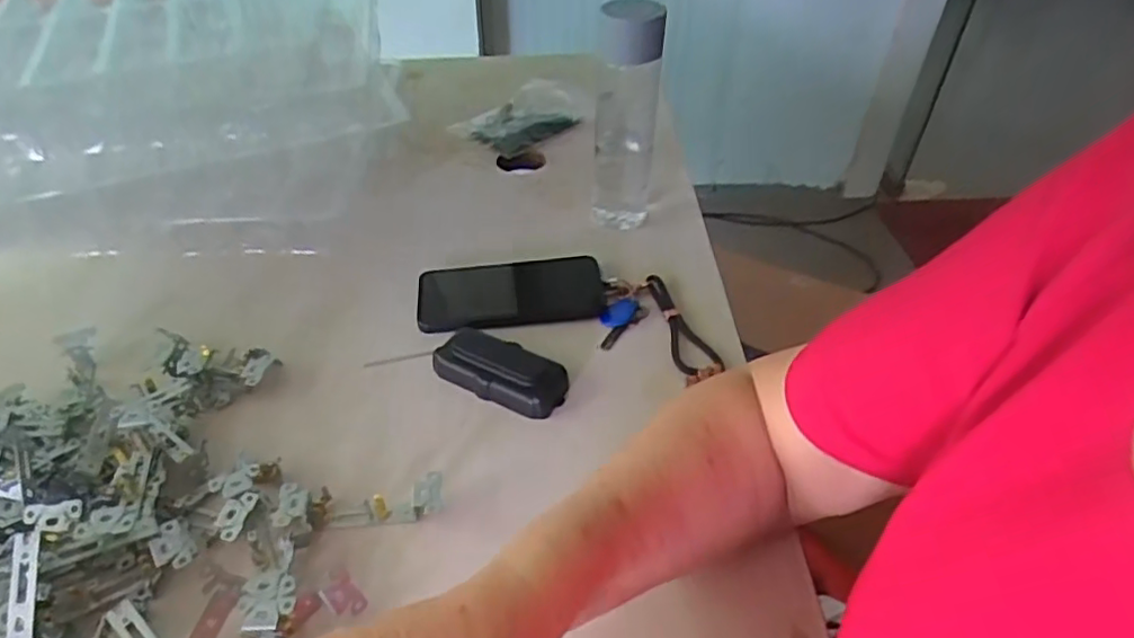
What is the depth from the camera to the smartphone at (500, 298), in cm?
61.5
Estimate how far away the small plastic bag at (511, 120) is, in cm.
88.2
